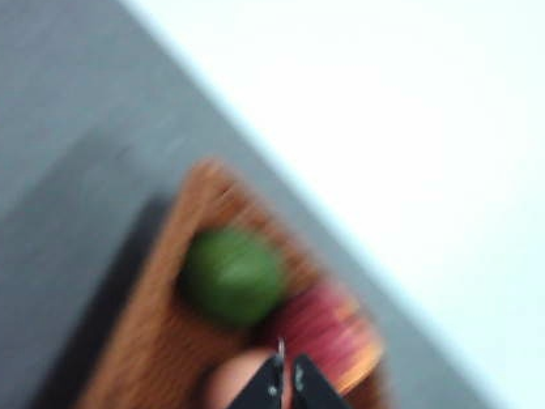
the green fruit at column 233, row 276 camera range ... 14 in
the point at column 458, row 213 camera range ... 31 in
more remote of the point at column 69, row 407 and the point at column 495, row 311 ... the point at column 495, row 311
